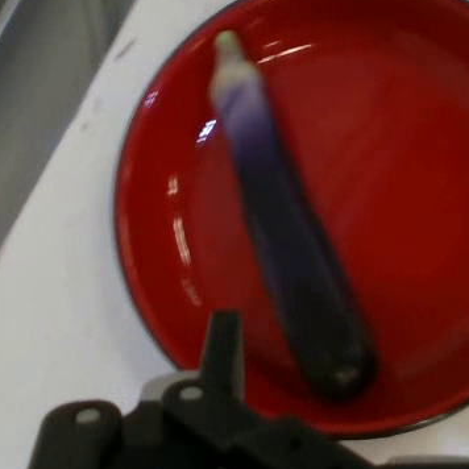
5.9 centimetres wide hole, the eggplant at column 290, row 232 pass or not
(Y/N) Y
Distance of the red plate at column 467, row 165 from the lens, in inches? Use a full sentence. Measured from the camera, the red plate at column 467, row 165 is 16.5 inches away.
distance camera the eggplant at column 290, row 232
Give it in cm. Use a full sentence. In camera coordinates, the eggplant at column 290, row 232 has a depth of 40.6 centimetres.
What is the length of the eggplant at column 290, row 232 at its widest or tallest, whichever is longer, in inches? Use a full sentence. End to end, the eggplant at column 290, row 232 spans about 7.9 inches.
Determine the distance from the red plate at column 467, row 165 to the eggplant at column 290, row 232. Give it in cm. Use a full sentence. The distance separating the red plate at column 467, row 165 and the eggplant at column 290, row 232 is roughly 10.0 centimetres.
